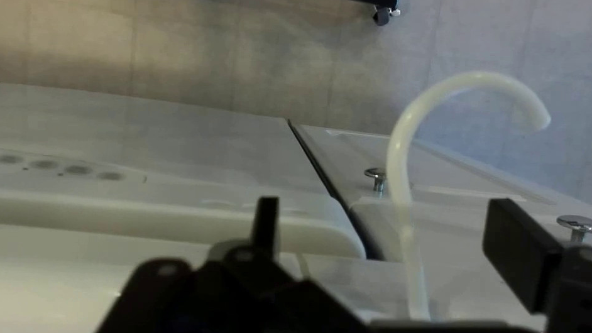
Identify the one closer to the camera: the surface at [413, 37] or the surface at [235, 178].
The surface at [235, 178]
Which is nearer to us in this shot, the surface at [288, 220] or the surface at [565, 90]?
The surface at [288, 220]
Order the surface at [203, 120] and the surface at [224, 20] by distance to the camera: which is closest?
The surface at [203, 120]
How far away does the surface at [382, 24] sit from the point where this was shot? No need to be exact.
43 inches
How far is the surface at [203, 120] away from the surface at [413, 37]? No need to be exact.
25 inches
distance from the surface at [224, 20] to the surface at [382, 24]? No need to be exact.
15 inches
